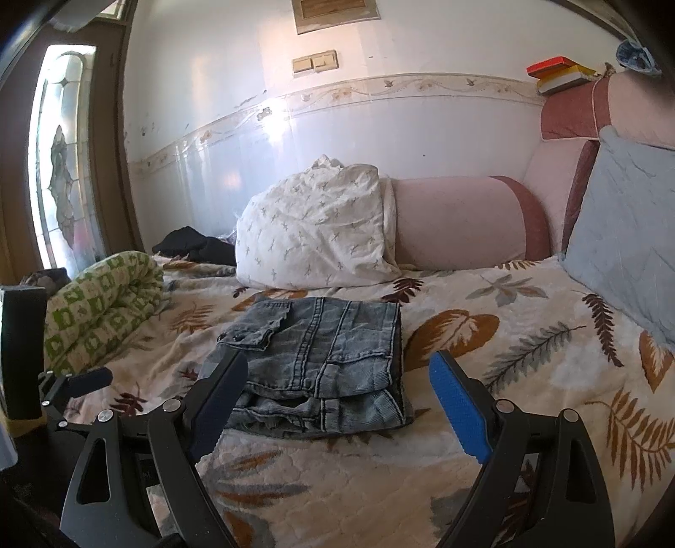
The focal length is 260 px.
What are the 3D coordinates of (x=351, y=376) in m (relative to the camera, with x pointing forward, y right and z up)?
(0.227, 0.015, -0.087)

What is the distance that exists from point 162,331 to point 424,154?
89.5cm

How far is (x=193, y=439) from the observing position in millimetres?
60

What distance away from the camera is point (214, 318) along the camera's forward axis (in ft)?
1.51

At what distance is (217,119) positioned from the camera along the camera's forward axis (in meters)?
0.84

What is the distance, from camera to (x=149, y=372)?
12.31 inches

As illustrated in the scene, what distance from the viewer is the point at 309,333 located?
0.29 metres

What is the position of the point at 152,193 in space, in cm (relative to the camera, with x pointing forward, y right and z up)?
(104.2, -95.3, 45.7)

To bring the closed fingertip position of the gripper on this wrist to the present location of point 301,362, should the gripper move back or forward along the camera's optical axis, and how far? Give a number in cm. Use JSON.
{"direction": "forward", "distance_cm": 11.3}

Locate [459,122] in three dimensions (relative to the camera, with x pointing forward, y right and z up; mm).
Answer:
(680, 417, 534)

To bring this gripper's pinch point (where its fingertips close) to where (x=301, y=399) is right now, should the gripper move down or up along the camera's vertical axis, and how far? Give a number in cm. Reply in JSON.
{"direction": "down", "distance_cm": 6.8}

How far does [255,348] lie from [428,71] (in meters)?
0.96

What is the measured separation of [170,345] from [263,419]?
291 mm

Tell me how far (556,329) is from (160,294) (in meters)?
0.83

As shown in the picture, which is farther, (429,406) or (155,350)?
(155,350)

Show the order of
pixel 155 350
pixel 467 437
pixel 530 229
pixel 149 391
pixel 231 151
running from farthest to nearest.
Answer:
1. pixel 231 151
2. pixel 530 229
3. pixel 155 350
4. pixel 149 391
5. pixel 467 437

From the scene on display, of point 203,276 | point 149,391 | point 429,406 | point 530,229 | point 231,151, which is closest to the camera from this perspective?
point 429,406

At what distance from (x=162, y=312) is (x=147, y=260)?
0.446 ft

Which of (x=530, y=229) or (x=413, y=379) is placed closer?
(x=413, y=379)

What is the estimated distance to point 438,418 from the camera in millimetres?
215

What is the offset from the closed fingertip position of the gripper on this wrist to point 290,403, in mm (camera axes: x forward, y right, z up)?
(77, -40, -70)

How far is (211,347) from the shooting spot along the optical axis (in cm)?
38.1

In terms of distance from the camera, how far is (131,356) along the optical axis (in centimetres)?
32.8

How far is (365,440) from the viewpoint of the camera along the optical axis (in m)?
0.21

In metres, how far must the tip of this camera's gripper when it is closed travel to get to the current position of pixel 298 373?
0.12

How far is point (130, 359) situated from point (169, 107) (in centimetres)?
119.3

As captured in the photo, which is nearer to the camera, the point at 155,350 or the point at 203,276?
the point at 155,350
